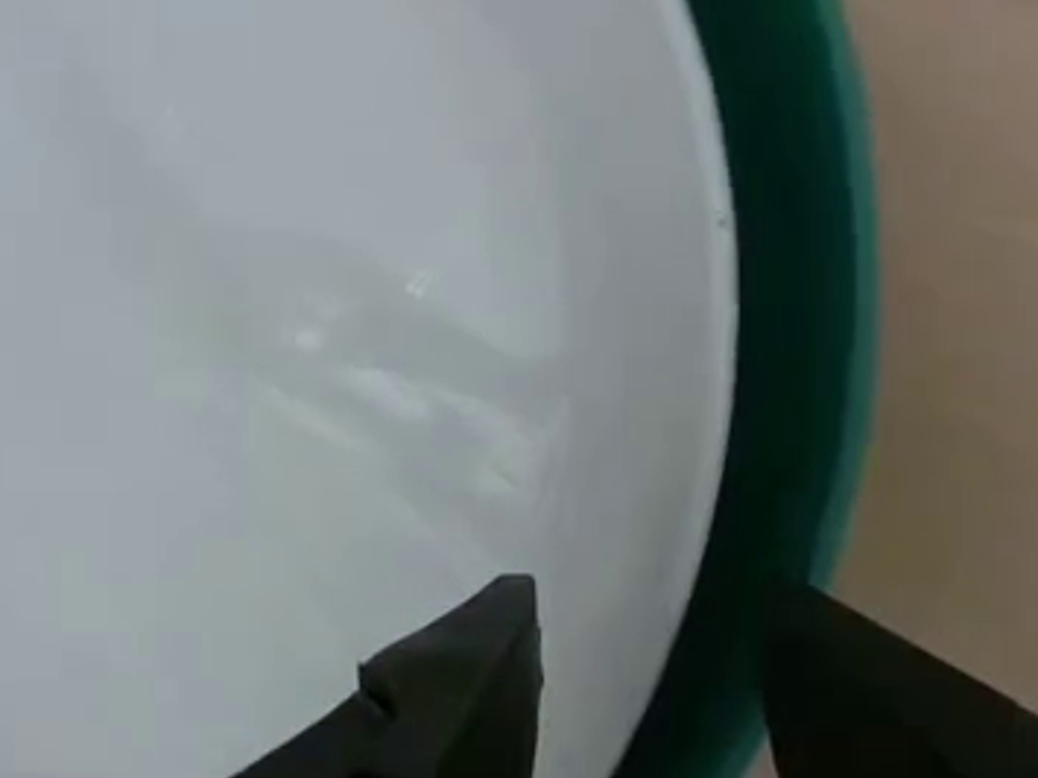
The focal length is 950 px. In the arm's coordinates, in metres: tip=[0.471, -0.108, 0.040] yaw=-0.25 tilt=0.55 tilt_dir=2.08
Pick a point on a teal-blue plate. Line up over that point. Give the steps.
Teal-blue plate: at (790, 369)
Spot straight below the gripper: (673, 612)
Gap right in the image ≈ 0.017 m
Gap up in the image ≈ 0.032 m
Image right, in the arm's axes = (cos(yaw), sin(yaw)) = (cos(-0.25), sin(-0.25)) = (0.969, -0.247)
Image up, in the arm's axes = (-sin(yaw), cos(yaw)) = (0.247, 0.969)
Move = gap right × image right + gap up × image up = 0.017 × (0.969, -0.247) + 0.032 × (0.247, 0.969) = (0.024, 0.027) m
New position = tip + move = (0.471, -0.108) + (0.024, 0.027) = (0.495, -0.081) m
Distance to move = √(0.024² + 0.027²) = 0.036 m
Lined up already (within 0.02 m)? 0.036 ≥ 0.02, so no
